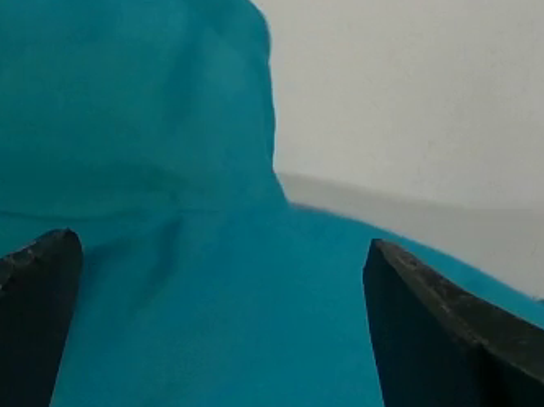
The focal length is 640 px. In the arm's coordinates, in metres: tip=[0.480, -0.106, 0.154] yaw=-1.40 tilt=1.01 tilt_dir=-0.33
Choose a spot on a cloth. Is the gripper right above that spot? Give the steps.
Cloth: pixel (102, 107)
Spot straight below the gripper: (41, 210)
Gap right in the image: about 0.024 m
Gap up in the image: about 0.040 m
Image right, in the arm's axes = (cos(yaw), sin(yaw)) = (cos(-1.40), sin(-1.40)) = (0.170, -0.985)
Image up, in the arm's axes = (-sin(yaw), cos(yaw)) = (0.985, 0.170)
Move = gap right * image right + gap up * image up = 0.024 * (0.170, -0.985) + 0.040 * (0.985, 0.170) = (0.043, -0.017) m
Target = tip + move = (0.480, -0.106) + (0.043, -0.017) = (0.523, -0.123) m
Length of the move = sqrt(0.043^2 + (-0.017)^2) = 0.046 m
Lined up (within 0.02 m)? 0.046 >= 0.02, so no
